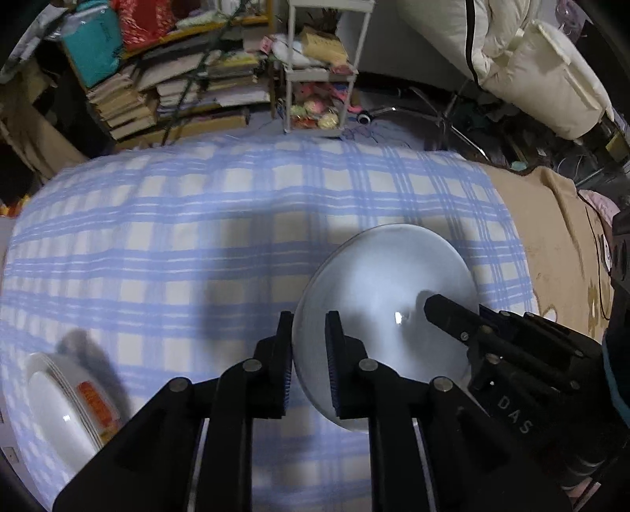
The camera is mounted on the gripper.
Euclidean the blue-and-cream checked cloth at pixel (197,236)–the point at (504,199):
0.395 m
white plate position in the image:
(386,292)
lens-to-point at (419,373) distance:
0.132 m
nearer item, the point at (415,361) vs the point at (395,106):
The point at (415,361)
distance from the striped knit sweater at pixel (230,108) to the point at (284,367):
No striped knit sweater in this image
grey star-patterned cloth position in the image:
Not found
